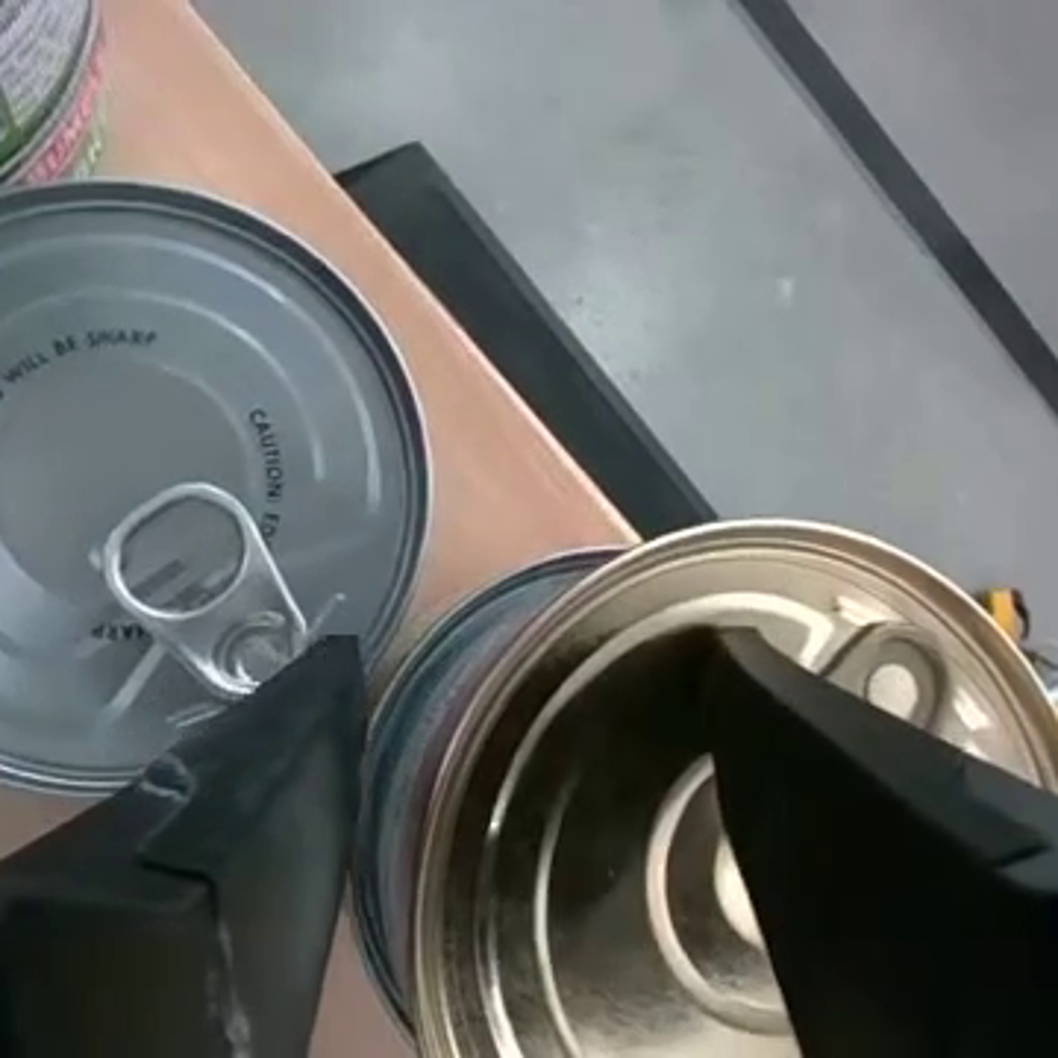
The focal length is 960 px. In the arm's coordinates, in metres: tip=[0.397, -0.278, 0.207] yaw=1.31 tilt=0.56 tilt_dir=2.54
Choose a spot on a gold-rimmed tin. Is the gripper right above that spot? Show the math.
Gold-rimmed tin: at (697, 771)
Spot straight below the gripper: (557, 684)
Offset right in the picture ≈ 0.013 m
Offset up in the picture ≈ -0.009 m
Picture right, in the arm's axes = (cos(yaw), sin(yaw)) = (cos(1.31), sin(1.31)) = (0.258, 0.966)
Picture up, in the arm's axes = (-sin(yaw), cos(yaw)) = (-0.966, 0.258)
Move = offset right × picture right + offset up × picture up = 0.013 × (0.258, 0.966) + (-0.009) × (-0.966, 0.258) = (0.012, 0.010) m
New position = tip + move = (0.397, -0.278) + (0.012, 0.010) = (0.409, -0.268) m
Length of the move = √(0.012² + 0.010²) = 0.016 m
Lined up (within 0.02 m)? 0.016 < 0.02, so yes
